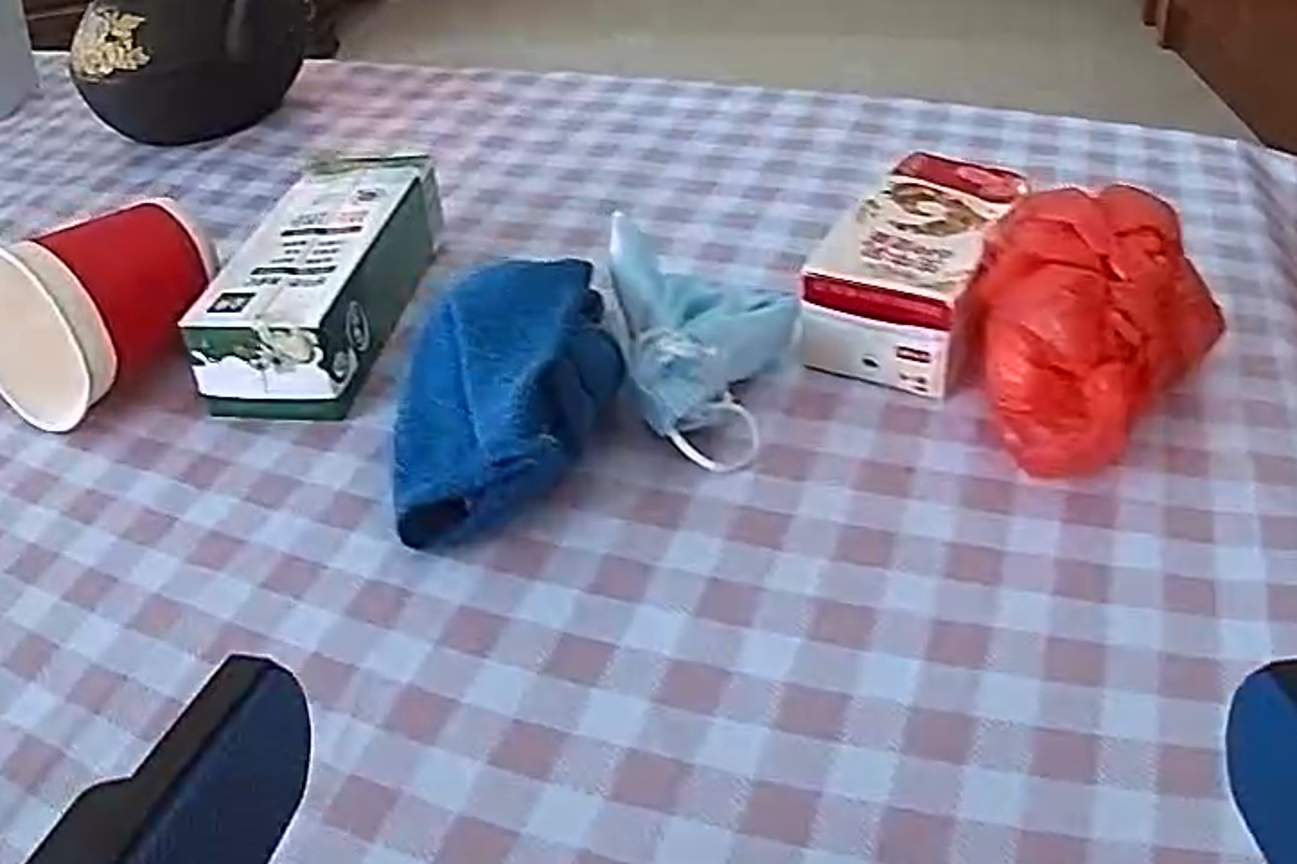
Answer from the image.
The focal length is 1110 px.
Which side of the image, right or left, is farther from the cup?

Right

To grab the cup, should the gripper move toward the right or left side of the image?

Left

